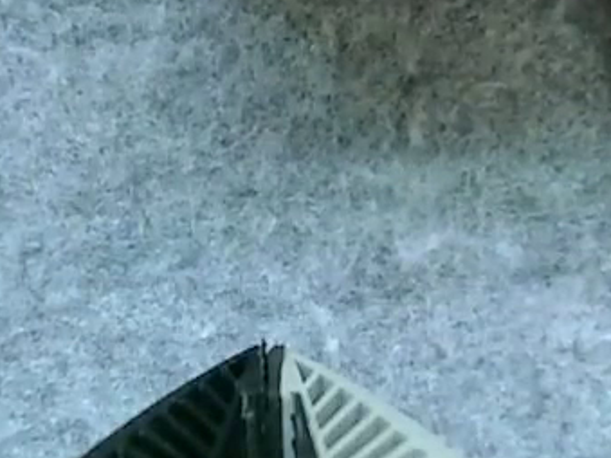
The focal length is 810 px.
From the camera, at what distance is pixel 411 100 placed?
0.121 m

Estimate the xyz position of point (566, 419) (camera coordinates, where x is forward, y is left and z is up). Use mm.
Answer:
(123, -40, -29)

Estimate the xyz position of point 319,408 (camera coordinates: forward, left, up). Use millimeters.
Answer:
(108, -2, -24)

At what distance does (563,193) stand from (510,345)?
24 millimetres

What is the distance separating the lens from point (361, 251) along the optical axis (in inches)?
4.88

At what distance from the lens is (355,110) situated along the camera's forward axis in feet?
0.401

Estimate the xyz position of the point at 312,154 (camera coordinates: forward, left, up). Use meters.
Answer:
(0.123, -0.001, 0.011)

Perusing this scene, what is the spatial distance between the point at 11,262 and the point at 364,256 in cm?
5.6

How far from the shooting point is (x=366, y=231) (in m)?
0.124

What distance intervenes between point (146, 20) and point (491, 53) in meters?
0.052

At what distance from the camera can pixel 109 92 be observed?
12.6 centimetres

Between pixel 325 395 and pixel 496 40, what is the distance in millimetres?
57

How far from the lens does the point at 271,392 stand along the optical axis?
0.120 meters

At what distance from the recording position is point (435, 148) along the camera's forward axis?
122mm

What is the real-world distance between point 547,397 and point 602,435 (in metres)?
0.010

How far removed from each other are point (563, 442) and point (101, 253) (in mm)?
77

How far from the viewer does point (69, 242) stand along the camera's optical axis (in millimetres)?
128

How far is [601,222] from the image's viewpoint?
120 millimetres
